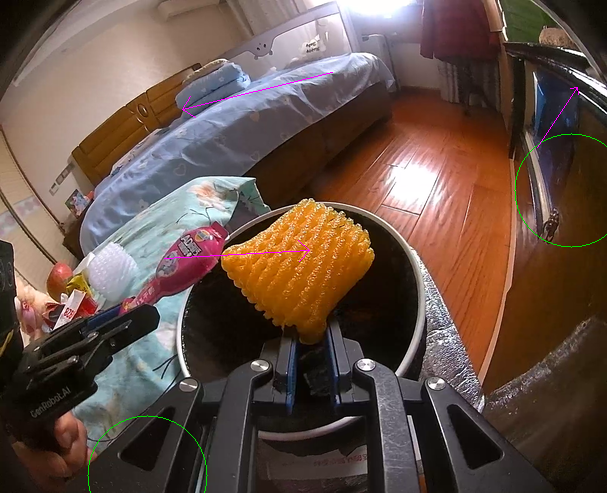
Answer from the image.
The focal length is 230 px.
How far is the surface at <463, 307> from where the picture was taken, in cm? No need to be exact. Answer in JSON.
{"result_cm": 53}
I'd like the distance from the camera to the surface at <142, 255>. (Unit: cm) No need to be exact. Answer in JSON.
{"result_cm": 25}
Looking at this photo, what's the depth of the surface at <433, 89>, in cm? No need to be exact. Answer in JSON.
{"result_cm": 148}
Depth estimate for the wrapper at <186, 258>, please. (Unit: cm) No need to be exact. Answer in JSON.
{"result_cm": 13}
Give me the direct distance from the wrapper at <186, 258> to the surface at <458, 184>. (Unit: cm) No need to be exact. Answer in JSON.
{"result_cm": 103}
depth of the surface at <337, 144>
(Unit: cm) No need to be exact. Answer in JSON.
{"result_cm": 104}
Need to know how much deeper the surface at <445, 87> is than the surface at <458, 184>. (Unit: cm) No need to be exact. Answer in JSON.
{"result_cm": 49}
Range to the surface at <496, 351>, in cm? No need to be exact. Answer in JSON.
{"result_cm": 30}
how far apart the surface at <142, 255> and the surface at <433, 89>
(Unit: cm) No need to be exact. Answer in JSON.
{"result_cm": 242}
